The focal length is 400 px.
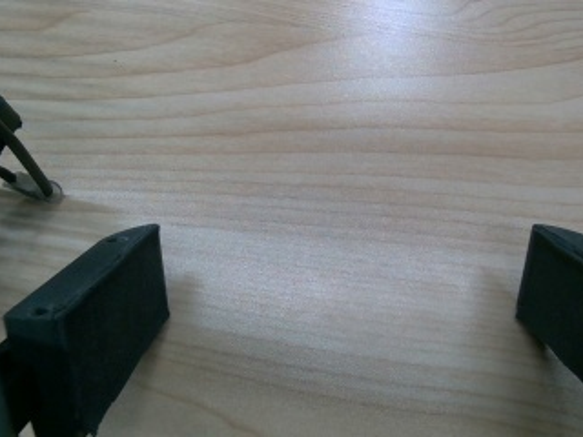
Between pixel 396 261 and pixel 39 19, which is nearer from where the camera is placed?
pixel 396 261

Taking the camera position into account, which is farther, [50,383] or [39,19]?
[39,19]

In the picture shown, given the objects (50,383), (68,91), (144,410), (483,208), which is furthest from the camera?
(68,91)

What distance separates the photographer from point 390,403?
11.3 centimetres

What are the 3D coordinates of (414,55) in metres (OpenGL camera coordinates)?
(0.054, 0.071, -0.171)

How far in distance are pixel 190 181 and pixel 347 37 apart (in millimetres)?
97

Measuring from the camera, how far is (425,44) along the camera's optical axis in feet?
0.568

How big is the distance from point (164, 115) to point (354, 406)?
0.425 feet

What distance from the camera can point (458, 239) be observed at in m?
0.133

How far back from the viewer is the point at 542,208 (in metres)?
0.136

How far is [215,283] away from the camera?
132 mm

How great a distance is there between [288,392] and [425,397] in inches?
1.57

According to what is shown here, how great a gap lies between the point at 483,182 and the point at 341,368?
3.30 inches

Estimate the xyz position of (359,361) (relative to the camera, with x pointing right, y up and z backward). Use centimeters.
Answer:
(2.1, -4.3, -11.9)

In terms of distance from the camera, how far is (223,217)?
0.142 m

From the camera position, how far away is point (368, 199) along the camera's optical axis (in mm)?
142

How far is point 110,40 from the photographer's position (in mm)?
185

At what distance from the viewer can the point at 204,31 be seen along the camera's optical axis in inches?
7.27

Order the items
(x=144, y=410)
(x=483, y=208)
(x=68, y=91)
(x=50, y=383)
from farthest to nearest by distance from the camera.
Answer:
(x=68, y=91) > (x=483, y=208) > (x=144, y=410) > (x=50, y=383)

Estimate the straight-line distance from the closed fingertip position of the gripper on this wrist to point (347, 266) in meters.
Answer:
0.023

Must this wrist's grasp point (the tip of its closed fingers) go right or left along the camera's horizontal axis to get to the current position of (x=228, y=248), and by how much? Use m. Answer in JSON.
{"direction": "left", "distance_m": 0.035}

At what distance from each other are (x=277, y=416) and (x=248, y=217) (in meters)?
0.065

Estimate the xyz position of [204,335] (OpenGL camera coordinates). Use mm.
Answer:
(-27, -37, -125)

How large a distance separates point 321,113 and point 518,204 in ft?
0.267

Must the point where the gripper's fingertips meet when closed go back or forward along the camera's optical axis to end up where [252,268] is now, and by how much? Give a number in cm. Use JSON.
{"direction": "forward", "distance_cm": 2.2}

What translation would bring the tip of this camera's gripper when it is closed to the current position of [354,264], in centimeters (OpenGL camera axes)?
(0.7, -0.9, -2.0)

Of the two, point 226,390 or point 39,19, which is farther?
point 39,19
